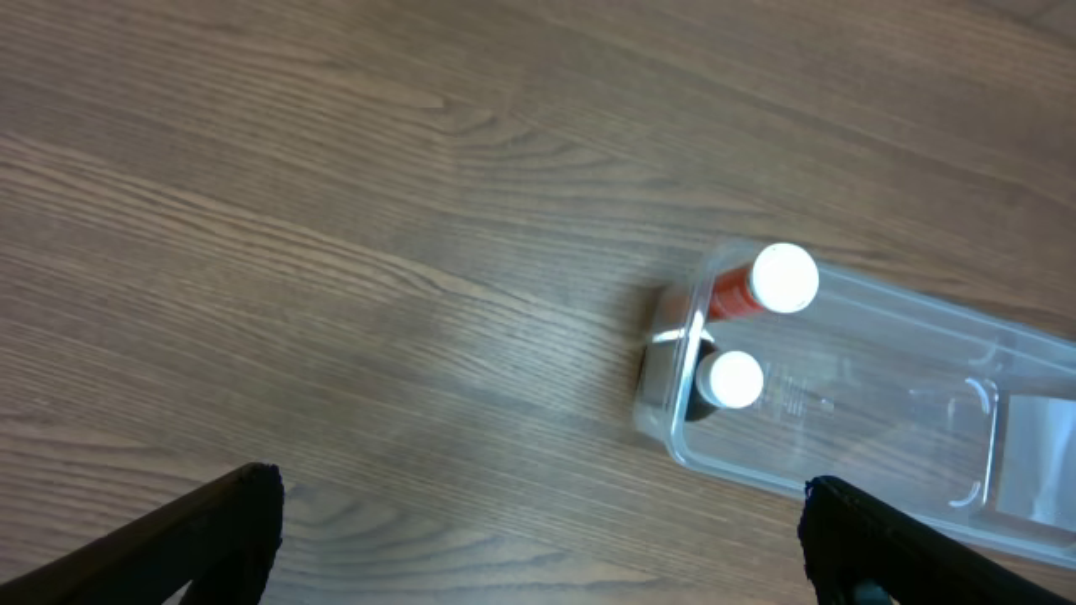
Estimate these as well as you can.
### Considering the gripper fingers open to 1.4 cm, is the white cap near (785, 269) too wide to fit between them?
Yes.

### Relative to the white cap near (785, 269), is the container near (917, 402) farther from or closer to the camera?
Farther.

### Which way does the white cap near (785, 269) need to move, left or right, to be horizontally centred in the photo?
Left.

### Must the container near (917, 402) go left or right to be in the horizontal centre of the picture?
Left.

